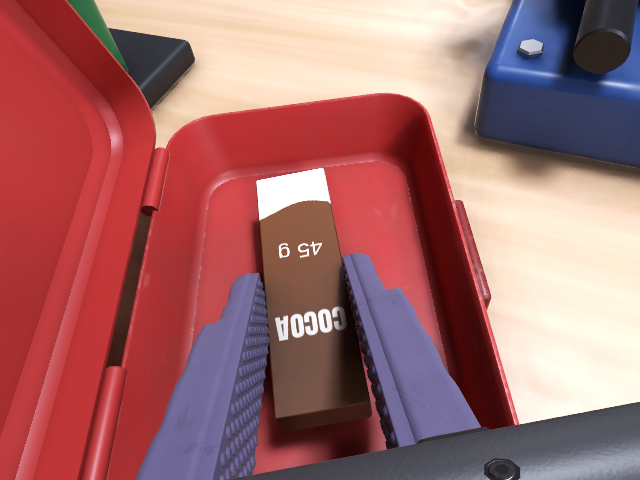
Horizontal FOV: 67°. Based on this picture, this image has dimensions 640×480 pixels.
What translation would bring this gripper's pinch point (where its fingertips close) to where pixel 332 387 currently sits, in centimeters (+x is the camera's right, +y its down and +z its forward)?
(1.1, 3.2, -3.0)

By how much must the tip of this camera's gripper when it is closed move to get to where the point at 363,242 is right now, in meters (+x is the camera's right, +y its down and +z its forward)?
(0.028, -0.020, 0.044)

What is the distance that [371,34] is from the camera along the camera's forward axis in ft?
1.218

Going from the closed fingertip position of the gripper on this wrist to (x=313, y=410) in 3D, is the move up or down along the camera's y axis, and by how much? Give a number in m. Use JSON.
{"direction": "down", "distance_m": 0.039}

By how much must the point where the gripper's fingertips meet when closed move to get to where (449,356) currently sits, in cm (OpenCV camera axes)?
(6.2, 2.9, 0.2)

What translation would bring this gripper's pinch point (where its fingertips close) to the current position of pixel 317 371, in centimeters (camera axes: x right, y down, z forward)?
(0.5, 2.8, -2.6)

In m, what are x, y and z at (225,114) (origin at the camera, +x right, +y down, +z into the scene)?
(-0.051, -0.068, 0.265)

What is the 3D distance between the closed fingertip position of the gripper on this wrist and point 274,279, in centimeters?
1.4

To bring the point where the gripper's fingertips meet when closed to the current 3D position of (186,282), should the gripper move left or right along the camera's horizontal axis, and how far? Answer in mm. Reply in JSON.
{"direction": "left", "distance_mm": 61}

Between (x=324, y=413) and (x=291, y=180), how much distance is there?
0.376 feet

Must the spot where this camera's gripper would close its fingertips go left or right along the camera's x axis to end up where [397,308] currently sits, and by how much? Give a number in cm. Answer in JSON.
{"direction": "right", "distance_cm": 2.9}

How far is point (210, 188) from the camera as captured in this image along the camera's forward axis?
286 millimetres

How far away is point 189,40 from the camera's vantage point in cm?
39.7

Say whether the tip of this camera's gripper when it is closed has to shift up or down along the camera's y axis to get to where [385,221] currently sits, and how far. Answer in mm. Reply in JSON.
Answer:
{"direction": "up", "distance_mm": 31}

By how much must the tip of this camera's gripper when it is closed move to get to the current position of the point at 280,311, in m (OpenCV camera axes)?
(-0.010, 0.008, -0.009)

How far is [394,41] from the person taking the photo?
362 mm

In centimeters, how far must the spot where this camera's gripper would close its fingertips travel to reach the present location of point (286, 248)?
2.2

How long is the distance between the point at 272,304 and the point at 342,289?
3.0cm

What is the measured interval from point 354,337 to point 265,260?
54 millimetres

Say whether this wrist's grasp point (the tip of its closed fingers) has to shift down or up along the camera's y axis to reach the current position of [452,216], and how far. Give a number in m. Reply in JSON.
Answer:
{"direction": "up", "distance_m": 0.031}
